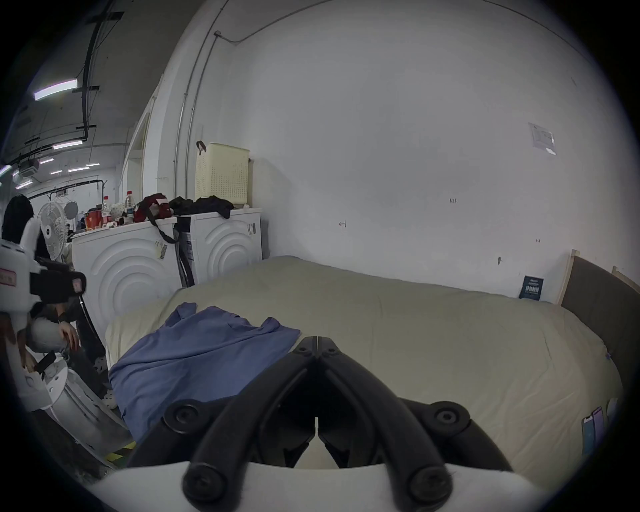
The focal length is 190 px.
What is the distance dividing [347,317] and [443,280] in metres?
0.69

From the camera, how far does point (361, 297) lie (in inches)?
30.00

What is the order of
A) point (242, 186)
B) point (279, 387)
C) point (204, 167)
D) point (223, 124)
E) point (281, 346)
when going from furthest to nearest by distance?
point (223, 124) > point (242, 186) > point (204, 167) > point (281, 346) > point (279, 387)

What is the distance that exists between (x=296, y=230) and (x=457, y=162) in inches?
44.11

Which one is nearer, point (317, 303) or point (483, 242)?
point (317, 303)

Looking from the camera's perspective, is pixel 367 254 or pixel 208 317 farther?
pixel 367 254

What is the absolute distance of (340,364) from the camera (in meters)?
0.08

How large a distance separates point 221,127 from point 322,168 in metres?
1.38

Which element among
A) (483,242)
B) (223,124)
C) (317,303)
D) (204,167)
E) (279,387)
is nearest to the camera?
(279,387)

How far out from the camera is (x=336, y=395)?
6.9 centimetres

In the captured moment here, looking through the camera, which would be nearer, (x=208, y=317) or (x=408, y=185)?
(x=208, y=317)

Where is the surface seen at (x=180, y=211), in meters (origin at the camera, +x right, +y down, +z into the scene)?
(-0.847, -0.270, 0.925)

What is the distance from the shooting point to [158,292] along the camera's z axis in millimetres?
704

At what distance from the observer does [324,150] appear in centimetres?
110.8

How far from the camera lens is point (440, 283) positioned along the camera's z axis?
3.088 ft

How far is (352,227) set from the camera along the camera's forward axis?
3.735 feet

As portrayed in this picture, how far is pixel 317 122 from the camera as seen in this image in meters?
1.08

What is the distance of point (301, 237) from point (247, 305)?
756mm

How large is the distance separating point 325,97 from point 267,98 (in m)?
0.59

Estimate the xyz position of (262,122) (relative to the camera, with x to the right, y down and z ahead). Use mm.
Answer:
(-478, -1119, 1282)

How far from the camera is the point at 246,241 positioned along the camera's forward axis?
1.22 meters

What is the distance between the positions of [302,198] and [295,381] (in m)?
1.28

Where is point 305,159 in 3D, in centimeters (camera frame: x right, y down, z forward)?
(-10.2, -66.2, 118.9)
